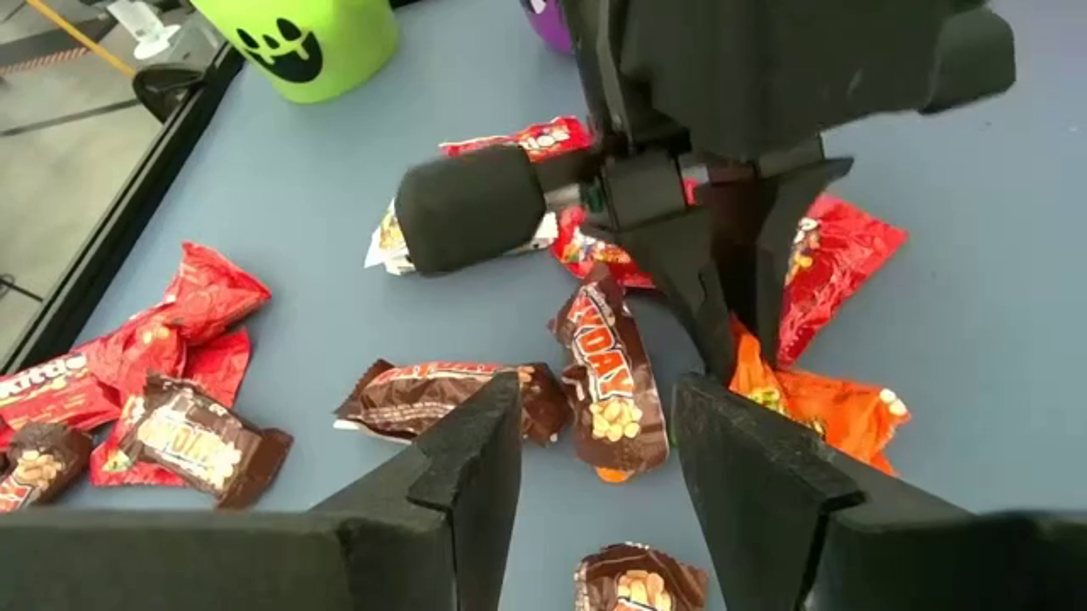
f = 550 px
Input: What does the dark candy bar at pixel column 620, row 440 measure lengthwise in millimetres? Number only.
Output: 79
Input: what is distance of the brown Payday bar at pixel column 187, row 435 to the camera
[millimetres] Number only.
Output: 249
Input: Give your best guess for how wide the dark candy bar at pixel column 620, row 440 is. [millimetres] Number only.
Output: 32
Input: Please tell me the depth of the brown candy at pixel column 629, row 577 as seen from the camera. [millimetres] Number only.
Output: 166
